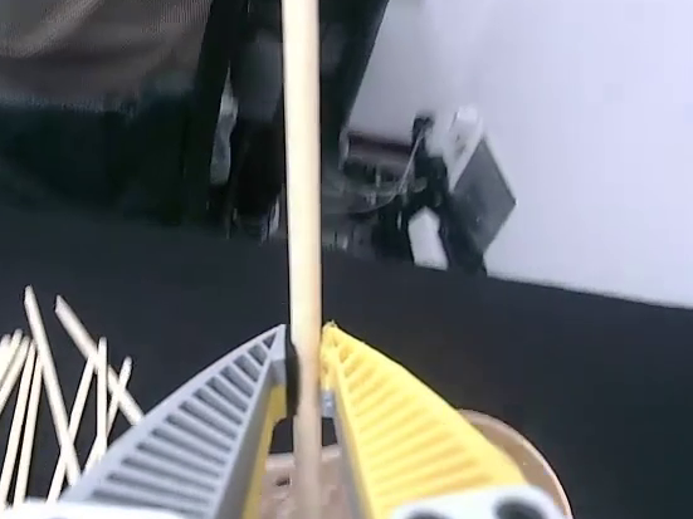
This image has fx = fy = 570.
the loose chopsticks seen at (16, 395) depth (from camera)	39.0 centimetres
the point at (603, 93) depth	104.1 centimetres
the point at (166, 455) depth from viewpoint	8.7 centimetres
